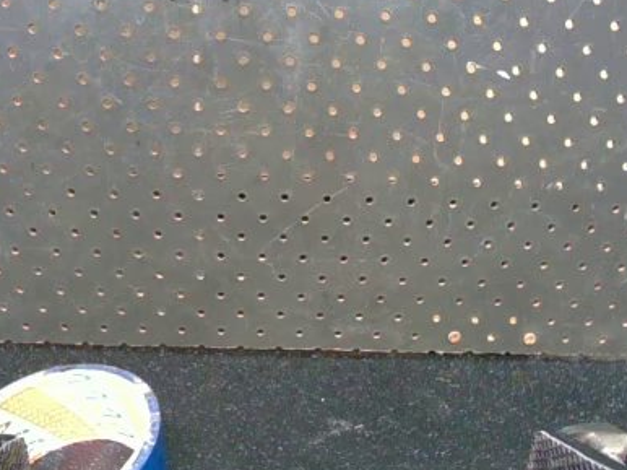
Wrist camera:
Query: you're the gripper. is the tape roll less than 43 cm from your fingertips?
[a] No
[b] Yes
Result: [b] Yes
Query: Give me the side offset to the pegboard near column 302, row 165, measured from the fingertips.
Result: 0.9 cm right
